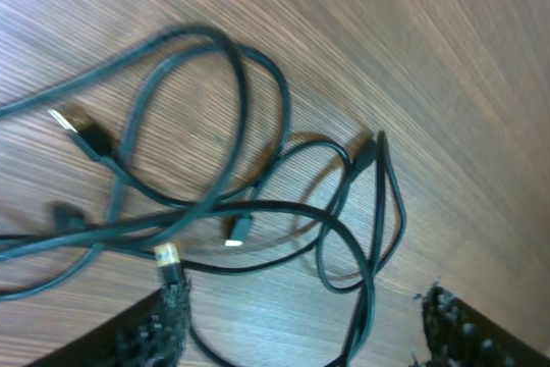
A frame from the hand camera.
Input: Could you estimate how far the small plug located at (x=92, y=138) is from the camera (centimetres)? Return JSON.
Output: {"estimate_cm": 18.3}
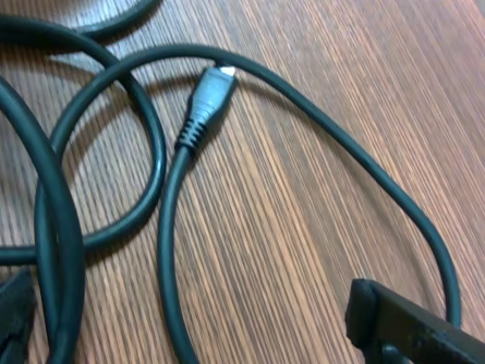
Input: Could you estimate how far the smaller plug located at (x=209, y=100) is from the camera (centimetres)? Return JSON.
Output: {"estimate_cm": 13.5}
